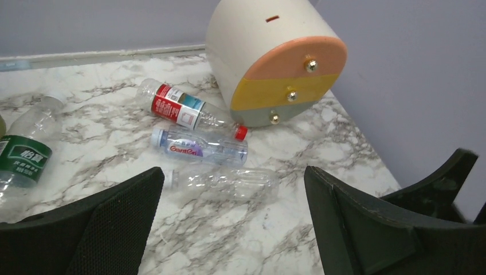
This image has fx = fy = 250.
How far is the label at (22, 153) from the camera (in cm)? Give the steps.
Real size ≈ 5.1 cm
Opposite edges: (16, 173), (28, 139)
Size in the image = √((28 - 16)² + (173 - 139)²) = 36 px
Distance = focal length × real size / size in the image = 250 × 5.1 / 36 = 35.4 cm
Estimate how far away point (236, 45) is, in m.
0.414
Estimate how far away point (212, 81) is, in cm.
60.4
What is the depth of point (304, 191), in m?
0.535
